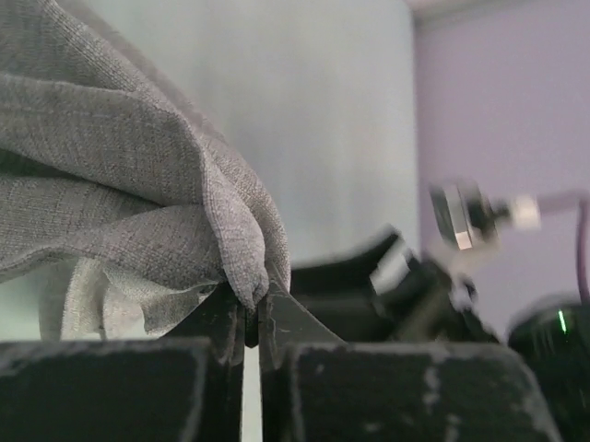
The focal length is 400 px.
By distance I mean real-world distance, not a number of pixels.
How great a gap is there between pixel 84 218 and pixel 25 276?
128 mm

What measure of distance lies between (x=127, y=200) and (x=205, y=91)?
0.233 meters

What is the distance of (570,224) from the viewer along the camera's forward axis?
69.6 centimetres

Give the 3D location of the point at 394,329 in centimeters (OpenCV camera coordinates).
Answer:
(6.0, 6.7, 24.9)

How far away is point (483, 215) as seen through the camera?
0.276 meters

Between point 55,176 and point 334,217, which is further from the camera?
point 334,217

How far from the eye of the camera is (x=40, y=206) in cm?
14.1

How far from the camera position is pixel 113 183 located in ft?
0.450

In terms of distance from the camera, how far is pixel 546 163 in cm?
71.3

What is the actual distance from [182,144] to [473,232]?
22.3 centimetres

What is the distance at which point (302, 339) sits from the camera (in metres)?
0.078

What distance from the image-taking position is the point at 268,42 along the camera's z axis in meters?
0.424

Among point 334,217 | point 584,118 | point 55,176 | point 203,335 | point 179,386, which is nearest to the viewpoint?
point 179,386

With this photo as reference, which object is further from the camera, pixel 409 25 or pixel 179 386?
pixel 409 25

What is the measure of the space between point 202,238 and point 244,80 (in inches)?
12.25

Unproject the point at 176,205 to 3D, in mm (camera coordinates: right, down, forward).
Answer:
(-40, -5, 132)

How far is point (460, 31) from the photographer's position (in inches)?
30.87

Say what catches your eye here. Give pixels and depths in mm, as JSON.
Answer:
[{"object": "napkin", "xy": [98, 184], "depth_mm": 143}]
